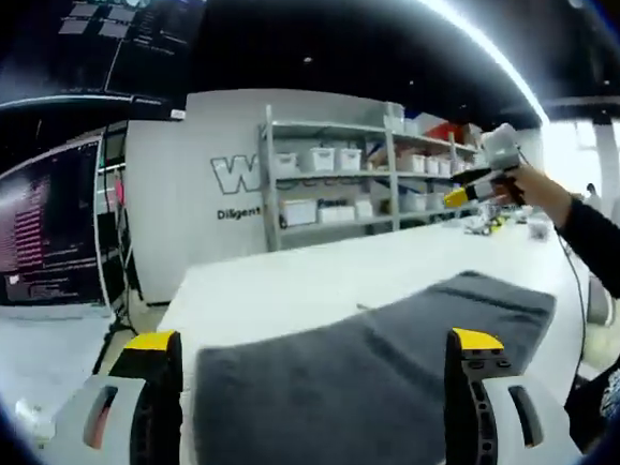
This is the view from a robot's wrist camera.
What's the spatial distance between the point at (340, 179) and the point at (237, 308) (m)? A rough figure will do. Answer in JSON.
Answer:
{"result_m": 2.85}
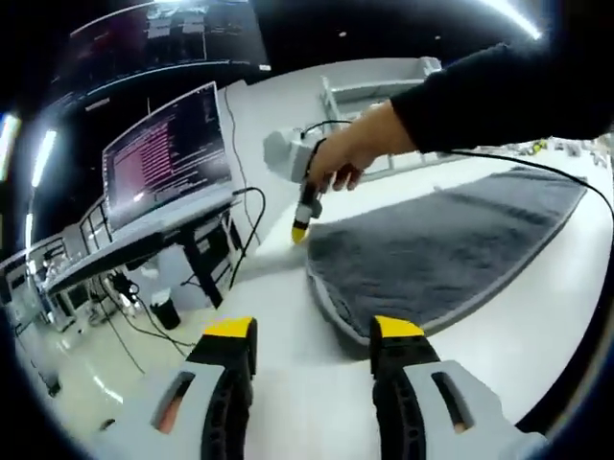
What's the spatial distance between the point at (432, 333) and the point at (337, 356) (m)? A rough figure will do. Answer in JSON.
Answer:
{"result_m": 0.07}
